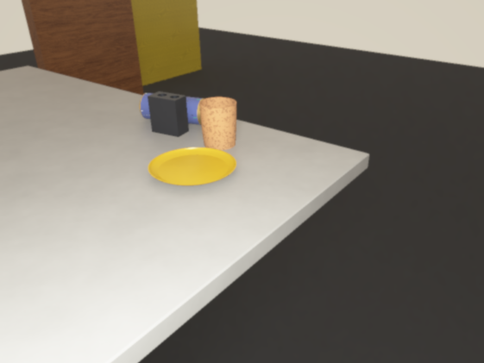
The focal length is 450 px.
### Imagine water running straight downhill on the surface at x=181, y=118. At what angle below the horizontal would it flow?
Around 90 deg

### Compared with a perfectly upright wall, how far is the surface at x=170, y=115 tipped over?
Around 0 deg

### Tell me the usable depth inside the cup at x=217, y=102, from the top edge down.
Around 0.07 metres

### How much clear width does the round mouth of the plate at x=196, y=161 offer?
Around 0.14 metres

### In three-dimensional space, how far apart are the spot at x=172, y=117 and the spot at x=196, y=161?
Around 0.14 metres

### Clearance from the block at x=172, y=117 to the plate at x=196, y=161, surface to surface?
Around 0.08 metres

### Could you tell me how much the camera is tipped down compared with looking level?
Around 27 deg

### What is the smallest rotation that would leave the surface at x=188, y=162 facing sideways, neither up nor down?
Around 90 deg

